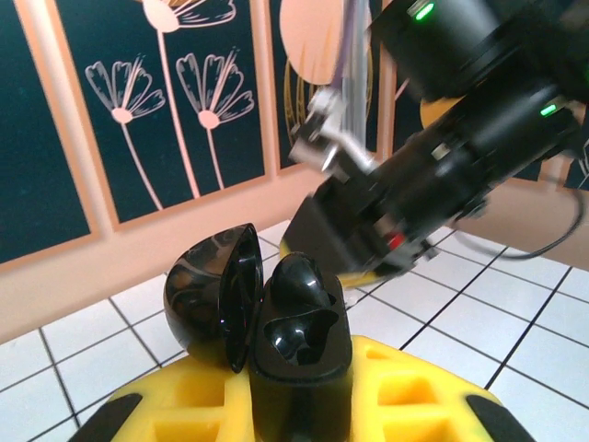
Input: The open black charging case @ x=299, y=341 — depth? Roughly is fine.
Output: 8 cm
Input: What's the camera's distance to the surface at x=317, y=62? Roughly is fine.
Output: 79 cm
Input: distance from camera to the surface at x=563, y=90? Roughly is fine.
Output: 19 cm
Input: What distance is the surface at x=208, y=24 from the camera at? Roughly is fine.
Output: 60 cm
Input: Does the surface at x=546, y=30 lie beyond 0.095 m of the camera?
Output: yep
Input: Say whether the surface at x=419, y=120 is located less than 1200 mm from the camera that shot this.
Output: yep
